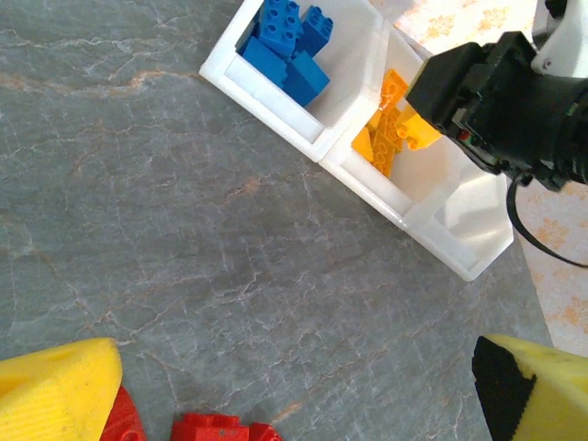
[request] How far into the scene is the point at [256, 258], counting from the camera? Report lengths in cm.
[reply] 27.6
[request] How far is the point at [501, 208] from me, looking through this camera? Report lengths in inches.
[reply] 16.6
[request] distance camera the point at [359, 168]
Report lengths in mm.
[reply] 324
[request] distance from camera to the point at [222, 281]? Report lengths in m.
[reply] 0.252
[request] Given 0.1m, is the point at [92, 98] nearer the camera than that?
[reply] no
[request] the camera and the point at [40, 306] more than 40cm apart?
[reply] no
